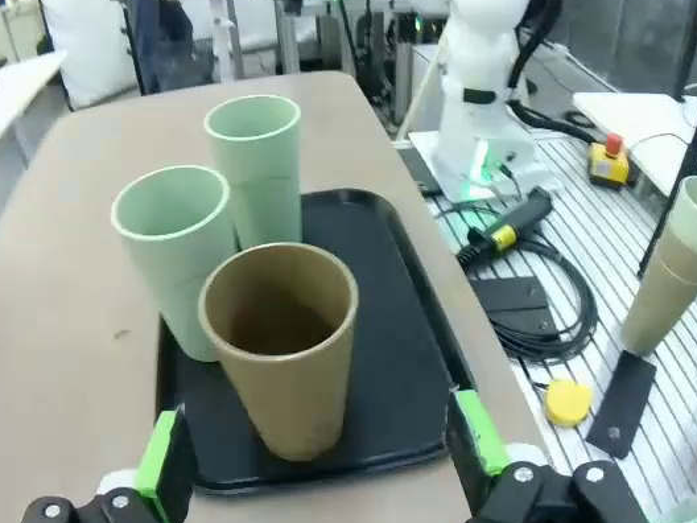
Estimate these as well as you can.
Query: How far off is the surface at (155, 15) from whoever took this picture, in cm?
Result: About 193.7 centimeters
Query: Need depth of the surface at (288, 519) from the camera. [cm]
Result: About 31.5 centimeters
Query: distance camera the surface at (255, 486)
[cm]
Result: About 32.8 centimeters
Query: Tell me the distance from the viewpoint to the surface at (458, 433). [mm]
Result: About 127 millimeters
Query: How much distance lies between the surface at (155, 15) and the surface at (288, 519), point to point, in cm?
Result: About 228.7 centimeters
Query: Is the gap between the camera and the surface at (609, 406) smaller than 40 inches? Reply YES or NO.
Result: YES
